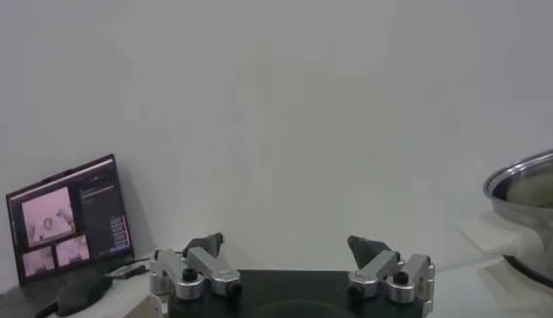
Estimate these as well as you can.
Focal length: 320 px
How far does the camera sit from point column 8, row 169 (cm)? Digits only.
84.7
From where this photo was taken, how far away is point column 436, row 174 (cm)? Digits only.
63.3
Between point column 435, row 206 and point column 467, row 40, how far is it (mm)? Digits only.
323
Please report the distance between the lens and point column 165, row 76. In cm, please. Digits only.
74.2
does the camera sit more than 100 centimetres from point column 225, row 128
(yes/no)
No
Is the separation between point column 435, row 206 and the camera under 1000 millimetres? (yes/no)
Yes
